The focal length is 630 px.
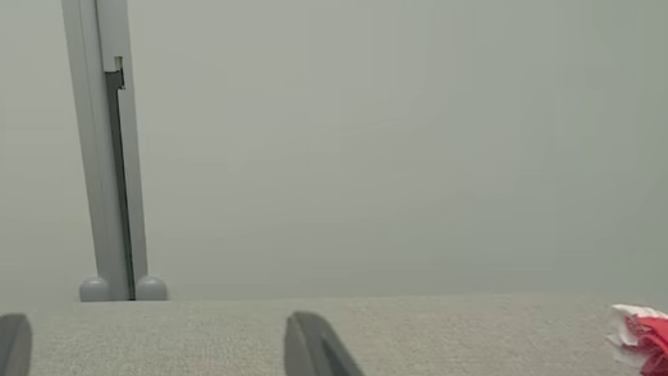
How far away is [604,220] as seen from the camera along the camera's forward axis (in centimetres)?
77.9

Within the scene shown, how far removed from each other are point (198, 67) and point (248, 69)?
5.2 centimetres

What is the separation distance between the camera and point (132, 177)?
0.689 m

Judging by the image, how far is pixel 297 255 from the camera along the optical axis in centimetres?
74.0

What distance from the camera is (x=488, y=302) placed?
446 mm

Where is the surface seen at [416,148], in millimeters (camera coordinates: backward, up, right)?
(-728, 39, 81)

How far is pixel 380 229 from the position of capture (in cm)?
74.6

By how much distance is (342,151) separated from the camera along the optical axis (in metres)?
0.716

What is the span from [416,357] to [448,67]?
0.412 metres

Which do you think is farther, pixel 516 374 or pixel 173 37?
pixel 173 37

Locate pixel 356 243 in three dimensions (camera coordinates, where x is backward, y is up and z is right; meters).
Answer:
(-0.747, -0.064, 0.023)

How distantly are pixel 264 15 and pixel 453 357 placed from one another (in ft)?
1.396

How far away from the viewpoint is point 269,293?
747 mm

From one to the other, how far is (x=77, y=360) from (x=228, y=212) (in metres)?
0.393

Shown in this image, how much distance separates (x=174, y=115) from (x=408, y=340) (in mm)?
402

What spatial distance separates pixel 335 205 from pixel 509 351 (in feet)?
1.229

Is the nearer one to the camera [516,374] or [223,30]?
[516,374]

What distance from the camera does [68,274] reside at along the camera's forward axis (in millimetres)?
703

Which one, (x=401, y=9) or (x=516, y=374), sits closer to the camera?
(x=516, y=374)

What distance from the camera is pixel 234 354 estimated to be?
1.144 feet

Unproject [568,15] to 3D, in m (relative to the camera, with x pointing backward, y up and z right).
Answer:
(-0.716, 0.161, 0.215)
